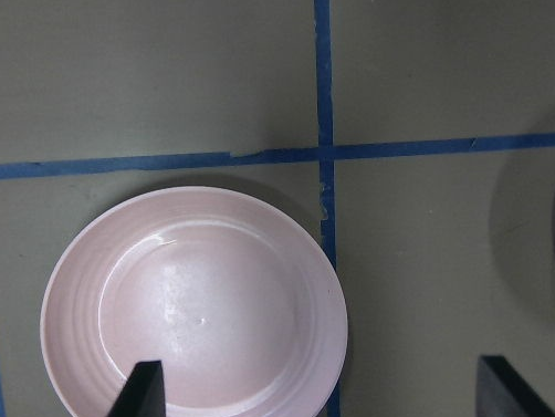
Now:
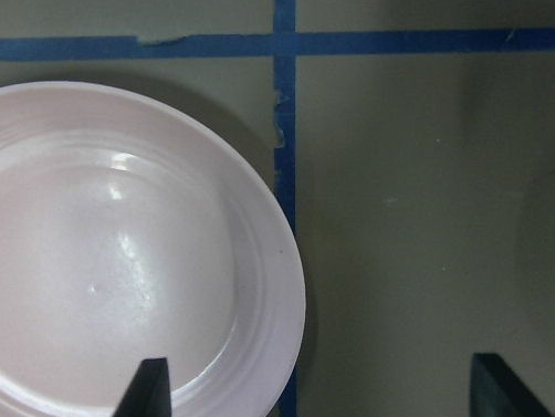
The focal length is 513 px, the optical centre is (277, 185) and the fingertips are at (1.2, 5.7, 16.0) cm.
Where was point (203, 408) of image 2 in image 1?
[274, 407]
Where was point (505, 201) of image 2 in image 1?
[479, 251]
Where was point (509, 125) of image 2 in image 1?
[477, 200]
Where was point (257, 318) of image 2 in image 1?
[312, 339]
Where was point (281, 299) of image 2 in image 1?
[329, 325]
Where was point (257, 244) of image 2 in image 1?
[311, 286]
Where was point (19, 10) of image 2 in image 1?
[154, 138]
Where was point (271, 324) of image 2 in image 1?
[322, 343]
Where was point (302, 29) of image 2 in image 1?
[337, 143]
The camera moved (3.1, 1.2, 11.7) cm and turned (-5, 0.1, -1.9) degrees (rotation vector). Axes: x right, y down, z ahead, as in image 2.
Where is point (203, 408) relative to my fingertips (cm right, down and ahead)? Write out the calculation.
In image 1: (274, 407)
Lens distortion: small
With the camera's turn undone = (274, 407) rotated by (5, -0.1, 1.9) degrees = (267, 355)
Disparity in x = 267 - 203 = 64 px
Pixels from centre = 267 - 277 = -10 px
Depth = (focal length * move right - pixels from centre * move ahead) / disparity = (513 * 3.1 - (-10) * 11.7) / 64 = (1590.3 - (-117)) / 64 = 1707.3 / 64 = 26.7 cm
Right of the camera = (x - centre x) * depth / focal length = (203 - 277) * 26.7 / 513 = -3.9 cm
Down from the camera = (y - centre y) * depth / focal length = (408 - 185) * 26.7 / 513 = 11.6 cm
From the fingertips = (right, down, depth) - fingertips = (-3.9, 11.6, 26.7) - (1.2, 5.7, 16.0) = (-5.1, 5.9, 10.7) cm
If I closed now, would that point be between the fingertips? no
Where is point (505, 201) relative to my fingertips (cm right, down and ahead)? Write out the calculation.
In image 1: (479, 251)
Lens distortion: small
With the camera's turn undone = (479, 251) rotated by (5, -0.1, 1.9) degrees = (475, 212)
Disparity in x = 475 - 505 = -30 px
Pixels from centre = 475 - 277 = 198 px
Depth = (focal length * move right - pixels from centre * move ahead) / disparity = (513 * 3.1 - 198 * 11.7) / (-30) = (1590.3 - 2316.6) / (-30) = -726.3 / (-30) = 24.2 cm
Right of the camera = (x - centre x) * depth / focal length = (505 - 277) * 24.2 / 513 = 10.8 cm
Down from the camera = (y - centre y) * depth / focal length = (201 - 185) * 24.2 / 513 = 0.8 cm
From the fingertips = (right, down, depth) - fingertips = (10.8, 0.8, 24.2) - (1.2, 5.7, 16.0) = (9.6, -4.9, 8.2) cm
If I closed now, would that point be between the fingertips? no
